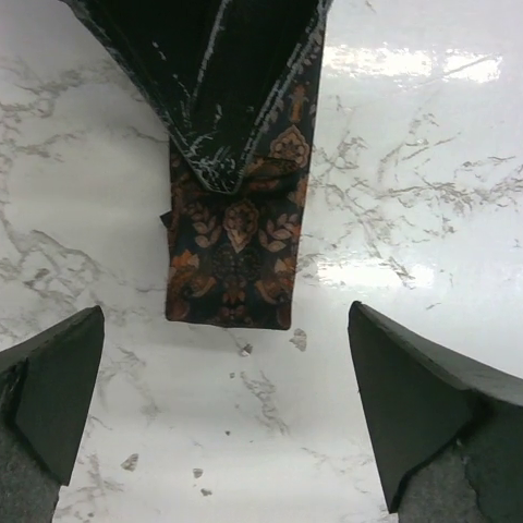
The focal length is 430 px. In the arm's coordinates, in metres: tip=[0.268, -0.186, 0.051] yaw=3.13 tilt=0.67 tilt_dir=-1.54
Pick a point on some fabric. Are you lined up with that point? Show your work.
Fabric: at (231, 242)
Spot straight below the gripper: (227, 297)
Error right in the picture ≈ 0.002 m
Error up in the picture ≈ 0.022 m
Picture right, in the arm's axes = (cos(yaw), sin(yaw)) = (cos(3.13), sin(3.13)) = (-1.000, 0.012)
Picture up, in the arm's axes = (-sin(yaw), cos(yaw)) = (-0.012, -1.000)
Move = error right * picture right + error up * picture up = 0.002 * (-1.000, 0.012) + 0.022 * (-0.012, -1.000) = (-0.002, -0.022) m
Goal = tip + move = (0.268, -0.186) + (-0.002, -0.022) = (0.266, -0.208) m
Distance to move = sqrt((-0.002)^2 + (-0.022)^2) = 0.022 m
Lined up (within 0.02 m)? 0.022 >= 0.02, so no
